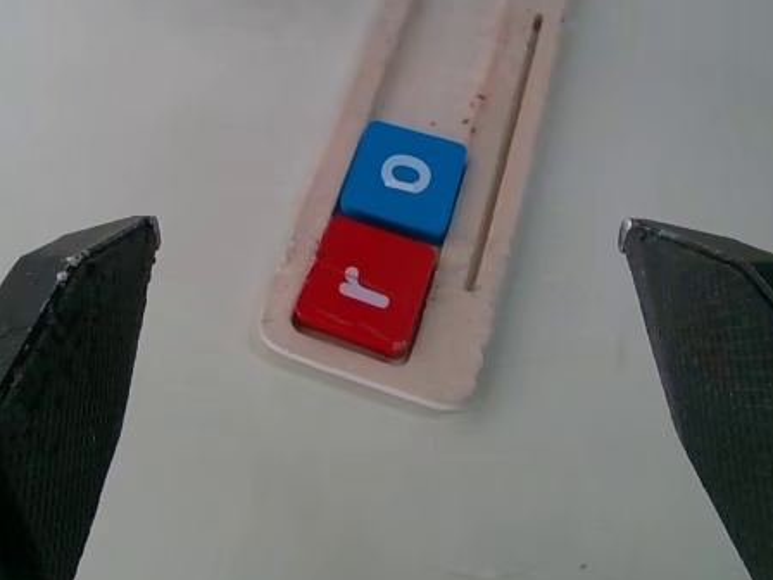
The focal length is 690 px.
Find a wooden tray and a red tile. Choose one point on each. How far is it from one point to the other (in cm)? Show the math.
Wooden tray: at (461, 50), depth ≈ 22.5 cm
Red tile: at (361, 299), depth ≈ 17.7 cm
Offset in the image plane ≈ 8.2 cm
Depth offset = 22.5 - 17.7 = 4.8 cm
Straight-line distance = √(offset in the image plane² + depth offset²) = √(8.2² + 4.8²) = 9.5 cm
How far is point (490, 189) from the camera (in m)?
0.198
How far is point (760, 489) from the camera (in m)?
0.070
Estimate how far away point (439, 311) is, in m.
0.180
